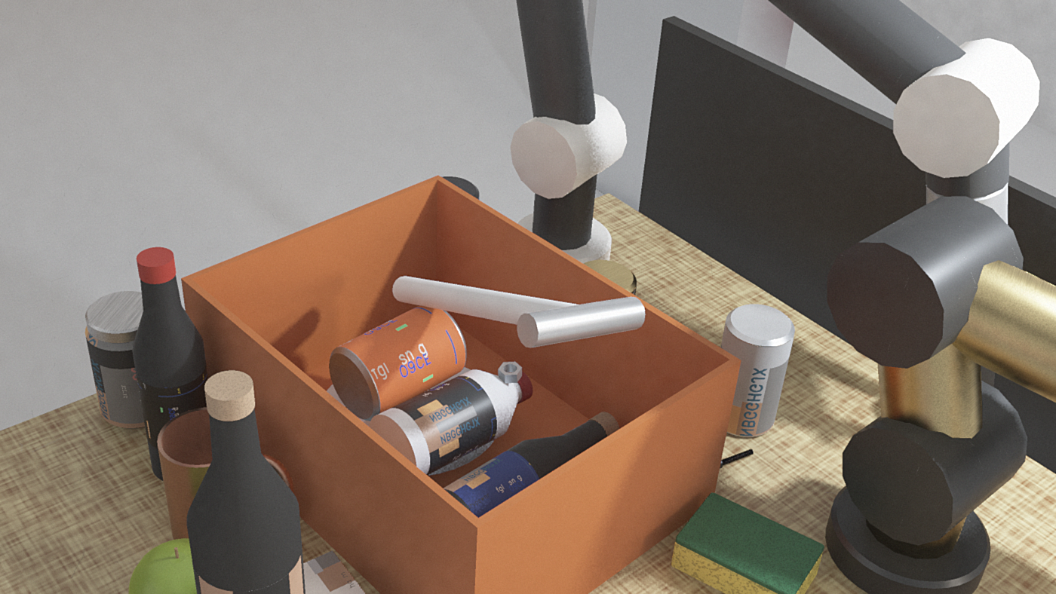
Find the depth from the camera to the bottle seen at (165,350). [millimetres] About 1039 mm from the camera.
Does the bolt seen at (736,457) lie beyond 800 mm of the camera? yes
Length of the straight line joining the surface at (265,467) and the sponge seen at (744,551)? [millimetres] I'd say 438 mm.
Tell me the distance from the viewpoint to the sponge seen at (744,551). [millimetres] Somewhere near 1044 mm.
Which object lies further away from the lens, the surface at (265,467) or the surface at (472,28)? It would be the surface at (472,28).
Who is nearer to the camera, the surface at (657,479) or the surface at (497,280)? The surface at (657,479) is closer to the camera.
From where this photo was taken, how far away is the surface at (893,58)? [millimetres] Estimated at 1036 mm.
